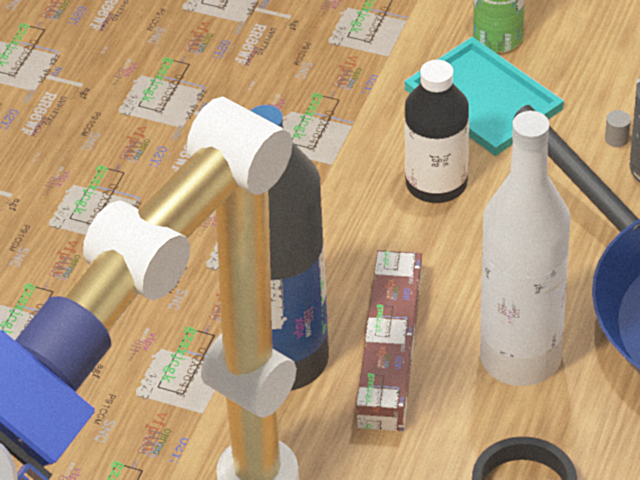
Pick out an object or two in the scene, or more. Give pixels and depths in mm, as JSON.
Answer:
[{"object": "bottle", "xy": [436, 136], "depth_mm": 2234}, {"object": "box", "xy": [389, 341], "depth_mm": 2138}]

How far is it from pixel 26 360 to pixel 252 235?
23.0cm

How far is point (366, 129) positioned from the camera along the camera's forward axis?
237.6cm

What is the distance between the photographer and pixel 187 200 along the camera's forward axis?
5.694ft

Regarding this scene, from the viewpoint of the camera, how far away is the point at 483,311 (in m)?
2.107

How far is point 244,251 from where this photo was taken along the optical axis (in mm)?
1820

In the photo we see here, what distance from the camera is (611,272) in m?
2.193

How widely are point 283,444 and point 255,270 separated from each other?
0.276 meters

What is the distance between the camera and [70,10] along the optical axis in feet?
11.281

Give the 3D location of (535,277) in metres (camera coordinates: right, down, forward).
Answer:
(0.188, 0.033, 2.032)

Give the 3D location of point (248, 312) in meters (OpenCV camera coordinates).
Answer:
(-0.057, 0.058, 1.870)

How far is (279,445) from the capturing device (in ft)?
6.763

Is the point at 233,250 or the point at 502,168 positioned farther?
the point at 502,168

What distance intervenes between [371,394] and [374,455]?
0.055 metres

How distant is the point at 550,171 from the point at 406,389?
0.333m

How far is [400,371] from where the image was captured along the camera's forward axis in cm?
211.4

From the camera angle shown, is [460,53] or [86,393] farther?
[86,393]

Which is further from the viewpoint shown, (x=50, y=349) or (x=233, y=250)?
(x=233, y=250)
